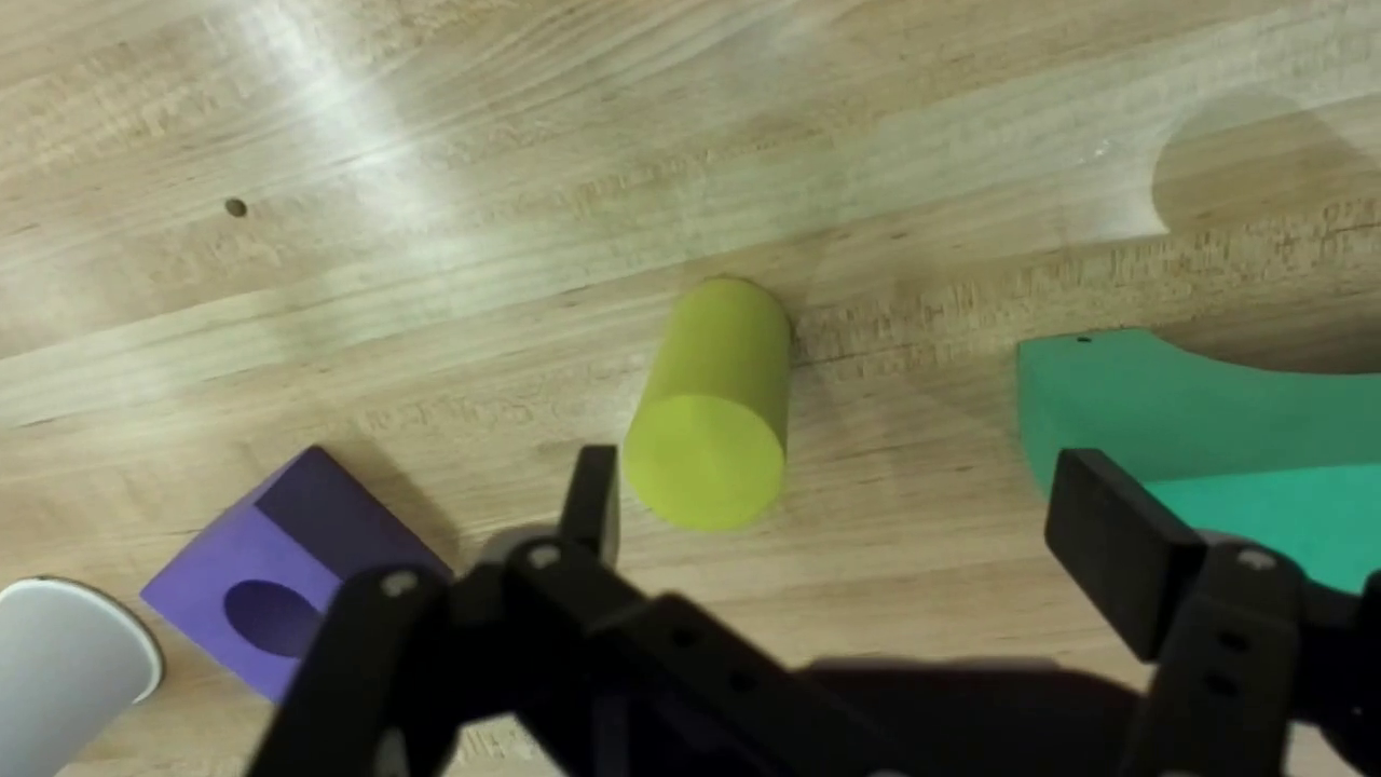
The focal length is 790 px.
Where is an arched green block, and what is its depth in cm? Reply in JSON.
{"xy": [1248, 444], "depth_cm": 17.4}
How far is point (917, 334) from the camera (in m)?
0.24
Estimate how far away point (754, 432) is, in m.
0.18
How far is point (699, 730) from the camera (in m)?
0.08
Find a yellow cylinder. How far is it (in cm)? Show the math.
Location: (707, 433)
Edges: (640, 401), (786, 407)
Apparent size = √((786 - 640)² + (407 - 401)²) = 146 px
Actual size ≈ 3.4 cm
Distance = focal length × actual size / apparent size = 790 × 3.4 / 146 = 18.4 cm
